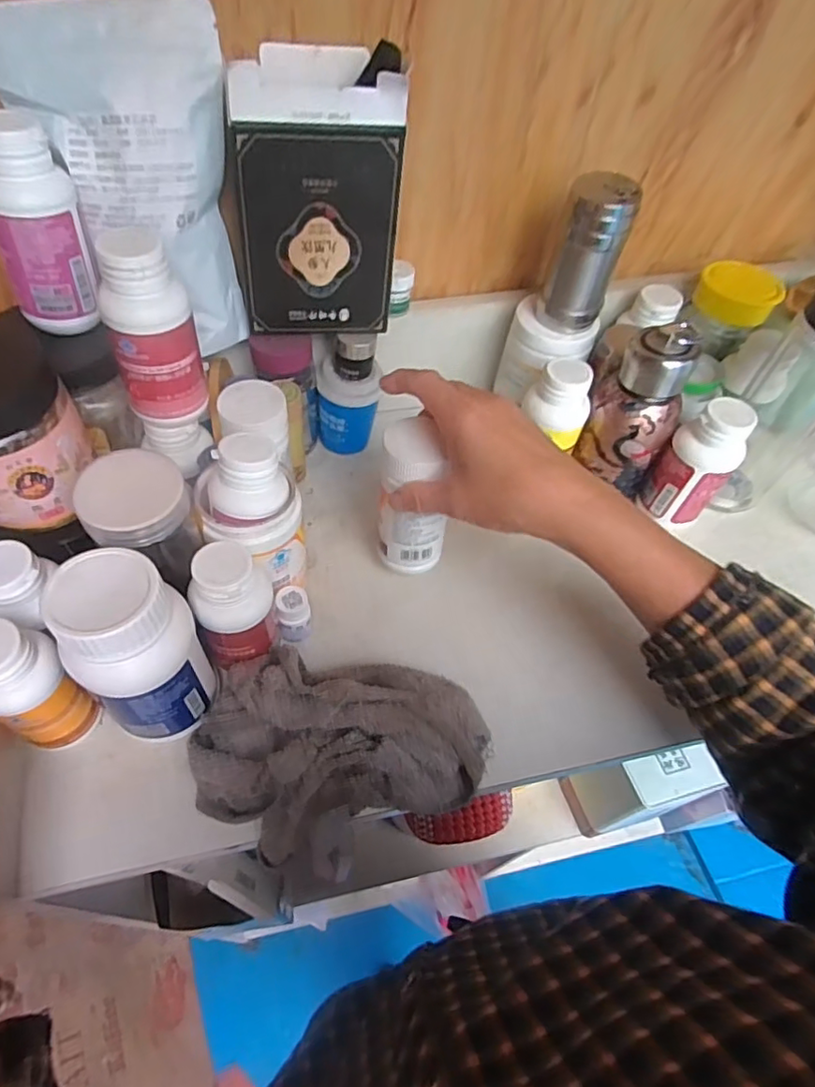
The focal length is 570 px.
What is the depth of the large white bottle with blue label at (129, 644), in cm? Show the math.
Opposite edges: (62, 565), (201, 720)
Actual span ~ 13.0 cm
Apparent span = sqrt((201 - 62)**2 + (720 - 565)**2) = 208 px
Depth = focal length * actual span / apparent span = 570 * 13.0 / 208 = 35.6 cm
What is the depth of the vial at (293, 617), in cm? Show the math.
Opposite edges: (293, 585), (293, 642)
Actual span ~ 4.3 cm
Apparent span = 642 - 585 = 57 px
Depth = focal length * actual span / apparent span = 570 * 4.3 / 57 = 43.0 cm
